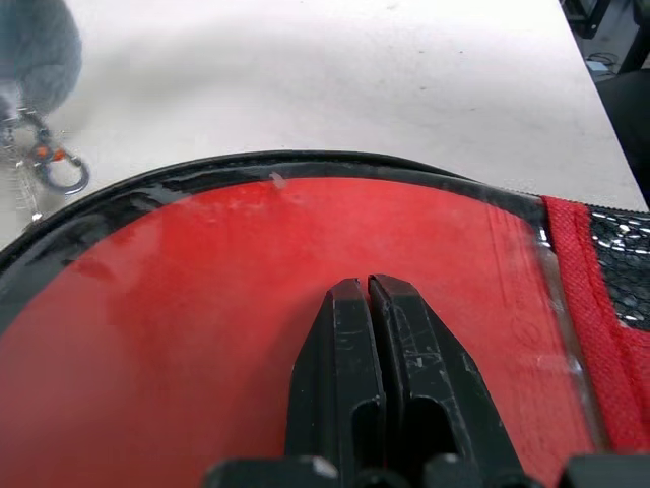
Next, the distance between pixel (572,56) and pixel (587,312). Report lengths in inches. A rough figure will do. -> 8 in.
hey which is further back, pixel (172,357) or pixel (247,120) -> Pixel (247,120).
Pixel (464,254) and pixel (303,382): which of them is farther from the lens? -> Pixel (464,254).
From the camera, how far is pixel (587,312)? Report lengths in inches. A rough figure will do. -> 4 in.
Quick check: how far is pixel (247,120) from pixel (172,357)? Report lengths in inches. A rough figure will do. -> 5 in.
